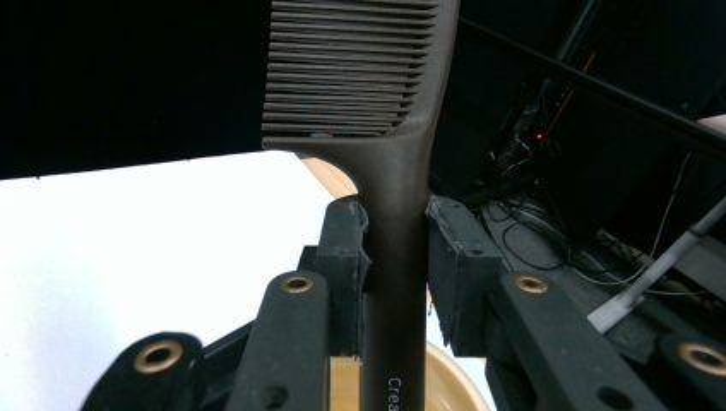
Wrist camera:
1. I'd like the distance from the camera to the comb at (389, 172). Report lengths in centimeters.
9.4 centimeters
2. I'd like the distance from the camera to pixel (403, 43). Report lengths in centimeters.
9.2 centimeters
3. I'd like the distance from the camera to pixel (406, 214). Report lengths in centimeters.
9.5 centimeters
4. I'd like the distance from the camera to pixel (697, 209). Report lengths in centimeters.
122.6 centimeters
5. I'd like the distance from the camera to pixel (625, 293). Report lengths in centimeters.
132.5 centimeters
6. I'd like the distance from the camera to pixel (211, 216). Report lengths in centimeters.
34.0 centimeters
